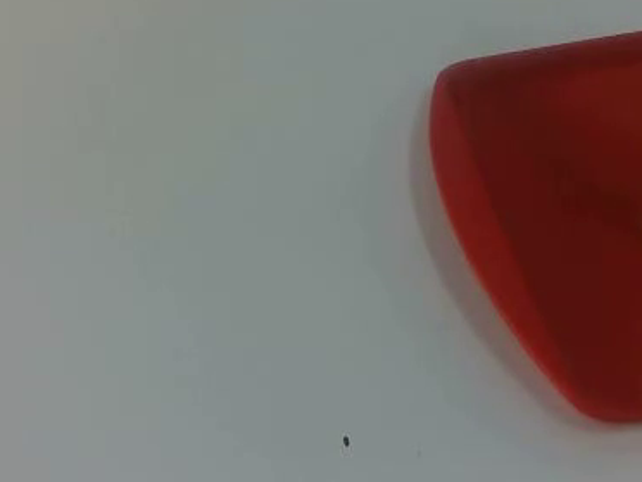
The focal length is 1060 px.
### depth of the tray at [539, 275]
roughly 51.5 centimetres

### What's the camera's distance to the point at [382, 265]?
roughly 53.7 centimetres

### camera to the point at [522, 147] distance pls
roughly 59.2 centimetres

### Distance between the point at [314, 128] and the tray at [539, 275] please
roughly 16.7 centimetres

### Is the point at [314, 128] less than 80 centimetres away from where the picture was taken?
yes

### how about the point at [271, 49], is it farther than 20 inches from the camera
yes

